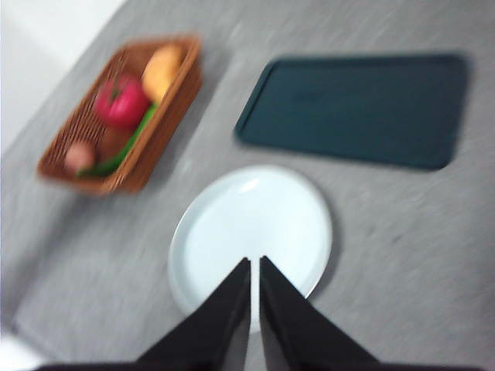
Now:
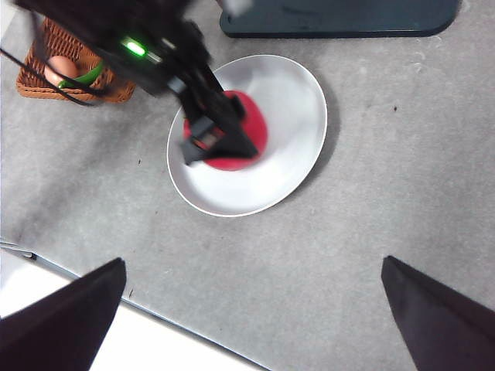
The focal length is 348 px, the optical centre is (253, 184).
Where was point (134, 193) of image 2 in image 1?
[131, 288]
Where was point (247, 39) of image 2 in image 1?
[258, 148]
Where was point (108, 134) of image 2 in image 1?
[116, 222]
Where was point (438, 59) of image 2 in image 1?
[438, 195]
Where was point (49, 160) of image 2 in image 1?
[54, 240]
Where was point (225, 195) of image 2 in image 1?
hidden
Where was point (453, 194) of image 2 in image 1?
[453, 341]
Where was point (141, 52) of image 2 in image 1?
moved
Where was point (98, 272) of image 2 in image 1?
on the gripper
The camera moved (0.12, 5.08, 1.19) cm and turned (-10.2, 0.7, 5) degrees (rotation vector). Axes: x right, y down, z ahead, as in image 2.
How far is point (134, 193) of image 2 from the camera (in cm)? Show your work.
In image 1: (131, 288)
Lens distortion: small
Without the rotation = (131, 288) rotated by (10.2, -0.7, -5) degrees = (138, 234)
Parallax in y = 234 - 193 = 41 px
Pixels from centre = 234 - 184 = 50 px
Depth = (focal length * move down - pixels from centre * move ahead) / parallax = (348 * 5.08 - 50 * 1.19) / 41 = (1767.84 - 59.5) / 41 = 1708.34 / 41 = 41.7 cm
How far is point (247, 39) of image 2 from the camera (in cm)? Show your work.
In image 1: (258, 148)
Lens distortion: small
Without the rotation = (258, 148) rotated by (10.2, -0.7, -5) degrees = (248, 83)
Parallax in y = 83 - 39 = 44 px
Pixels from centre = 83 - 184 = -101 px
Depth = (focal length * move down - pixels from centre * move ahead) / parallax = (348 * 5.08 - (-101) * 1.19) / 44 = (1767.84 - (-120.19)) / 44 = 1888.03 / 44 = 42.9 cm
